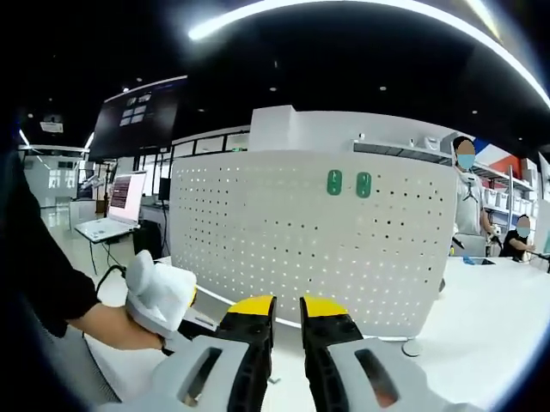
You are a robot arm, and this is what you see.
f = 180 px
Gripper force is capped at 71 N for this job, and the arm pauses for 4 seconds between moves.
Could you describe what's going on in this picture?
A gripper with yellow-tipped black fingers faces a white perforated board on a white table, with a forearm and a laptop to the left and two people in the background on the right.

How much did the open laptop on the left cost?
Can't tell from the photo.

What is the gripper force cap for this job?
The gripper force is capped at 71 N.

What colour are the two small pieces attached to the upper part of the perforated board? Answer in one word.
Green

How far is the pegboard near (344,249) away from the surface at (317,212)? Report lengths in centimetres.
A straight line from the pegboard near (344,249) to the surface at (317,212) would be 8.2 cm long.

